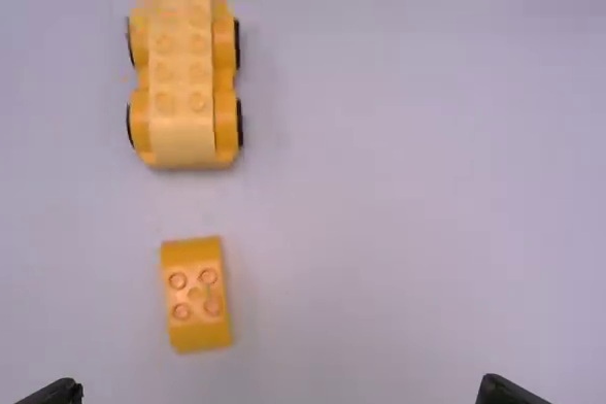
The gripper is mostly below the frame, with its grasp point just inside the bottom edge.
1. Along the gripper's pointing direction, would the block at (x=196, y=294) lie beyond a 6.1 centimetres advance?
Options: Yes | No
Yes
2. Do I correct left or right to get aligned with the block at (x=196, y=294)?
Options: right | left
left
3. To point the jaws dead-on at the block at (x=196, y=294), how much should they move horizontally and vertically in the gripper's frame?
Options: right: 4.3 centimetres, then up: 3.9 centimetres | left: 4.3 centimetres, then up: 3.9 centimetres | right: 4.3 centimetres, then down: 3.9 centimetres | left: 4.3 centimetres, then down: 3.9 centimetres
left: 4.3 centimetres, then down: 3.9 centimetres
